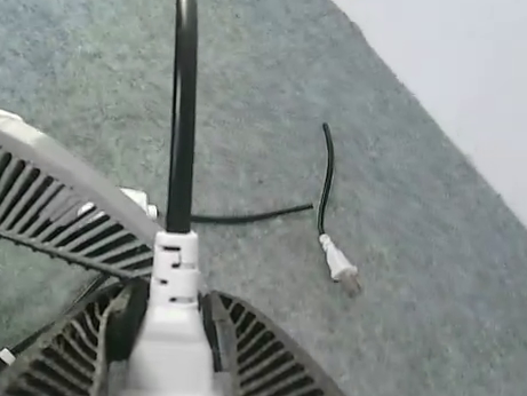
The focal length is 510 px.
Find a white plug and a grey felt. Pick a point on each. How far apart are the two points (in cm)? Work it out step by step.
White plug: at (344, 272), depth ≈ 38.5 cm
Grey felt: at (448, 356), depth ≈ 38.1 cm
Difference across the image ≈ 9.6 cm
Depth difference = 38.5 - 38.1 = 0.4 cm
Distance = sqrt(difference across the image^2 + depth difference^2) = sqrt(9.6^2 + 0.4^2) = 9.6 cm
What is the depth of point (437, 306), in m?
0.395
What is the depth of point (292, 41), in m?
0.468
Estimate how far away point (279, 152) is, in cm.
41.6
